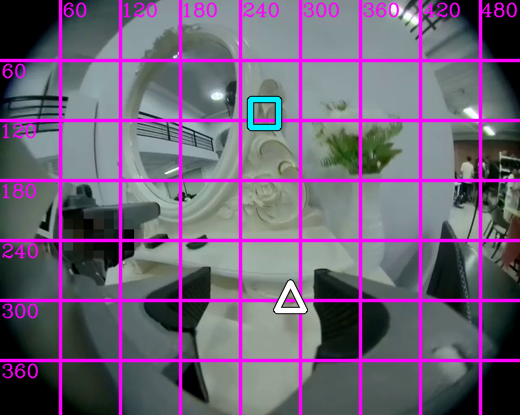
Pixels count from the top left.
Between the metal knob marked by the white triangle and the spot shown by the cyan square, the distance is 13.2 in.
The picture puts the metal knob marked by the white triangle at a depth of 6.7 in.
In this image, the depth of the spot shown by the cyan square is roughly 8.1 in.
